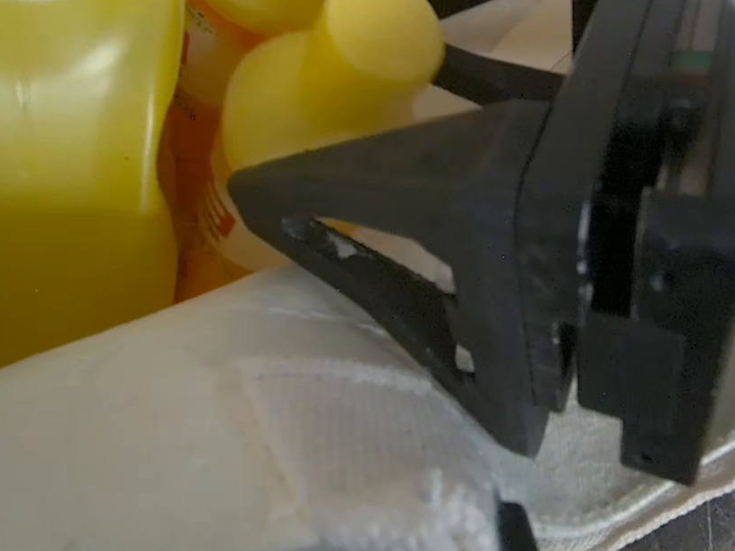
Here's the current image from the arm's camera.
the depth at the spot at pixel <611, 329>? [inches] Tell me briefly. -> Approximately 3.3 inches.
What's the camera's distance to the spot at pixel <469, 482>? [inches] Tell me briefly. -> 3.2 inches from the camera.
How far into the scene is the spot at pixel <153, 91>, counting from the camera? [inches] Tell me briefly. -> Depth: 5.6 inches.
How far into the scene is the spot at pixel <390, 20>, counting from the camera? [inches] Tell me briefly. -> About 5.0 inches from the camera.
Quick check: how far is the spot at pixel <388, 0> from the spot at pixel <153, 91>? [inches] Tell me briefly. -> About 2.2 inches apart.
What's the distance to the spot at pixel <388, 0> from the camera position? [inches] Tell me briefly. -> The depth is 5.1 inches.
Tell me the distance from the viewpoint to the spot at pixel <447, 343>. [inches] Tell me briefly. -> Roughly 4.7 inches from the viewpoint.
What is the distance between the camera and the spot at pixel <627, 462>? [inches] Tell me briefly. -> The camera is 4.1 inches from the spot at pixel <627, 462>.
